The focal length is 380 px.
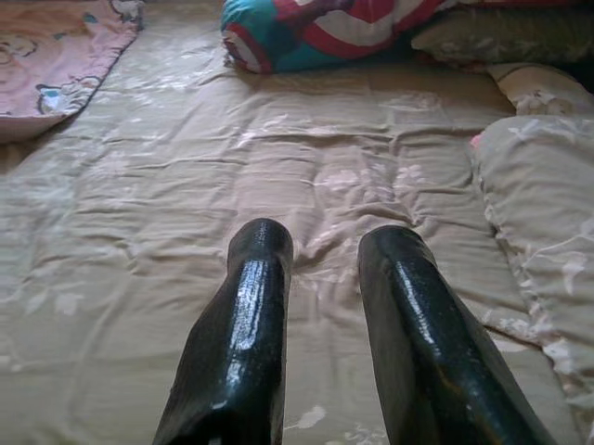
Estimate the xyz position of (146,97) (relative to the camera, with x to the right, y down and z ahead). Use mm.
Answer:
(-365, -295, 885)

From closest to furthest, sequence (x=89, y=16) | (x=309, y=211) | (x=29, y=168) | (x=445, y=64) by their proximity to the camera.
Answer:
1. (x=309, y=211)
2. (x=29, y=168)
3. (x=445, y=64)
4. (x=89, y=16)

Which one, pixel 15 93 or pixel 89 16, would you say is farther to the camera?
pixel 89 16

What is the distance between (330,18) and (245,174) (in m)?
0.45

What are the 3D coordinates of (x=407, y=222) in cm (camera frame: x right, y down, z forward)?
(17.4, 0.2, 60.4)

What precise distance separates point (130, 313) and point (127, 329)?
0.074 ft

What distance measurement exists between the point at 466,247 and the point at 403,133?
1.013 ft

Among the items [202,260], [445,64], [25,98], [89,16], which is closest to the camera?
[202,260]

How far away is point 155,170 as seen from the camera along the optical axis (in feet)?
2.30

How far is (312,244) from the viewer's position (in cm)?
56.2

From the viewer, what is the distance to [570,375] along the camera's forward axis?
1.207 ft

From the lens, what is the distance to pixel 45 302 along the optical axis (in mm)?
494

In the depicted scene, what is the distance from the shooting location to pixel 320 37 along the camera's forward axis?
0.88 m

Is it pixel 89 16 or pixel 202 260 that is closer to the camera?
pixel 202 260

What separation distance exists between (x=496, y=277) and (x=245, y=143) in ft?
1.68

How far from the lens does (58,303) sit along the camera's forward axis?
493 mm

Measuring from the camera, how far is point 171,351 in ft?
1.47

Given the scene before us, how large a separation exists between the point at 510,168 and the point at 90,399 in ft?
2.06

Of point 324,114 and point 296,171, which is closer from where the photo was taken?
point 296,171

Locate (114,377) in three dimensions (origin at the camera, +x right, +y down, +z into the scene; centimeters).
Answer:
(-21.2, 17.9, 42.6)

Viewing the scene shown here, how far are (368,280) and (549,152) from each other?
56.4 cm

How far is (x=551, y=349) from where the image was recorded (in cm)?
40.2

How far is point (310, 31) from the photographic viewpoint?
0.87 meters
